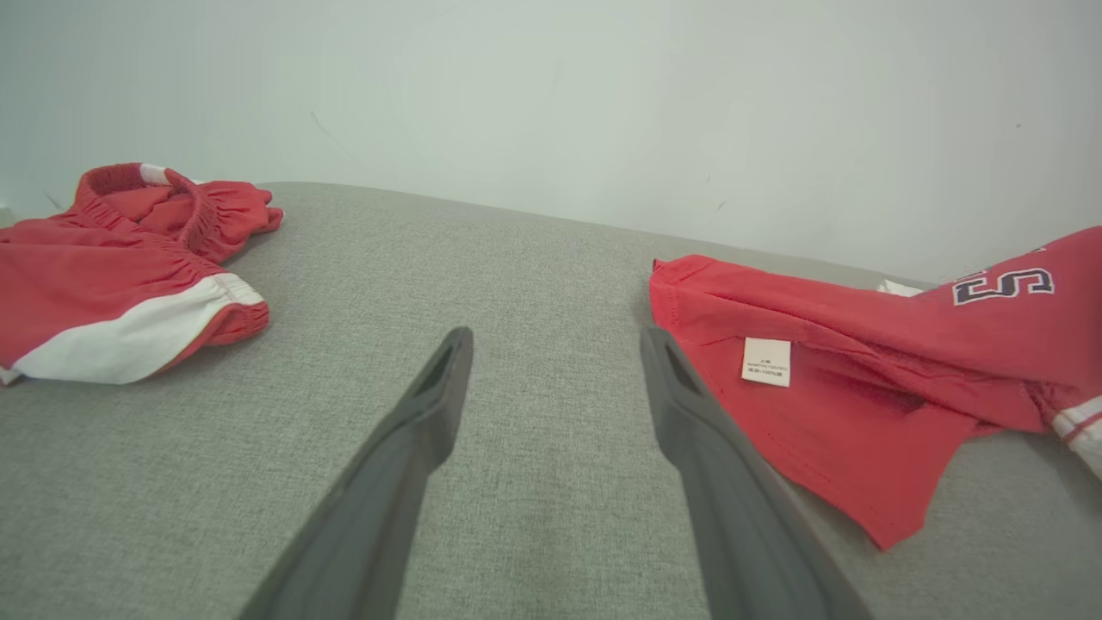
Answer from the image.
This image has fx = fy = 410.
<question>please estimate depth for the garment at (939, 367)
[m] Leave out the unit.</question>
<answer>0.237</answer>
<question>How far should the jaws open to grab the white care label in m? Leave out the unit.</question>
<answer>0.026</answer>
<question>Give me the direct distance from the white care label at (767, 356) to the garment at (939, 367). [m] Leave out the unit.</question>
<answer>0.105</answer>
